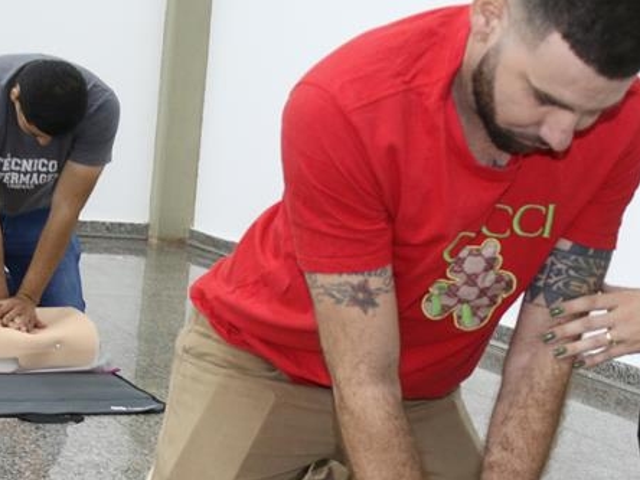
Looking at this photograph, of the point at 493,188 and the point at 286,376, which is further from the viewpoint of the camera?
the point at 286,376

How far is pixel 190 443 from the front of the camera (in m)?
1.72

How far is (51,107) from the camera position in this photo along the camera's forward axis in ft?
9.60

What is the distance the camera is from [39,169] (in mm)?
3273

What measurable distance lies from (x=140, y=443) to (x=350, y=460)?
132 centimetres

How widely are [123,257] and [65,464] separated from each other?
360 centimetres

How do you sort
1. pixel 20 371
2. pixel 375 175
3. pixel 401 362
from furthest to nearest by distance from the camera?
pixel 20 371, pixel 401 362, pixel 375 175

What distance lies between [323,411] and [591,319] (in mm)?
425

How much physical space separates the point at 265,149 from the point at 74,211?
276 cm

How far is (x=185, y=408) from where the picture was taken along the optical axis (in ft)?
5.79

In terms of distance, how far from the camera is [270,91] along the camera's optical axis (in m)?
6.00

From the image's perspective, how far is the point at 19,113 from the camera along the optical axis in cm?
304

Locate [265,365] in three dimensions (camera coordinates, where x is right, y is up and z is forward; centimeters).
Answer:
(-7, -17, 176)

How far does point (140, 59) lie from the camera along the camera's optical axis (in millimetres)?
6807

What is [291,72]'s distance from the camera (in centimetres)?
582

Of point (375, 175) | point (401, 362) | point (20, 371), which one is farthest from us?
point (20, 371)

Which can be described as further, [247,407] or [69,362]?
[69,362]

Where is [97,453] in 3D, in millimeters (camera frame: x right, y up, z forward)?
(-450, -431, 2576)

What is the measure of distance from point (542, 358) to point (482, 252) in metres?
0.15

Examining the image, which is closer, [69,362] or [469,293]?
[469,293]

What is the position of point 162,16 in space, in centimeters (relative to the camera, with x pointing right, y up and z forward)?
(-83, 117, 683)

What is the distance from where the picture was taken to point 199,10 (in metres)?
6.66

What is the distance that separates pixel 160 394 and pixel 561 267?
5.86 feet
